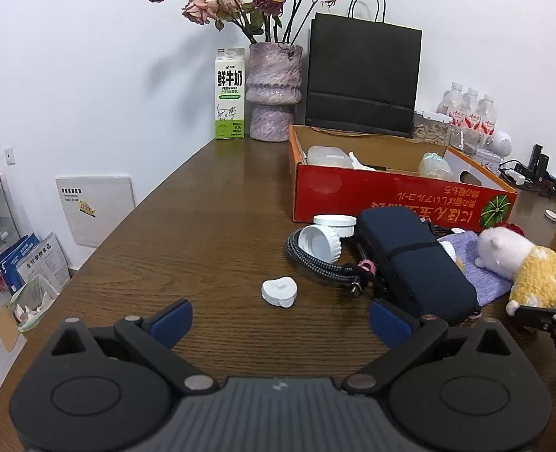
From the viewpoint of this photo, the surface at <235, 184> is 422 millimetres away.
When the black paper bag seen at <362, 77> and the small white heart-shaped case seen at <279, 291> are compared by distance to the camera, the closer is the small white heart-shaped case.
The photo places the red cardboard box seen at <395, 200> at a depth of 302 millimetres.
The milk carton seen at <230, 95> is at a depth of 615 millimetres.
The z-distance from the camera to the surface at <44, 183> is 912 millimetres.
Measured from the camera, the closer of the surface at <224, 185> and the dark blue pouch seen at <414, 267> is the dark blue pouch seen at <414, 267>.
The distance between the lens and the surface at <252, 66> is 567 millimetres.
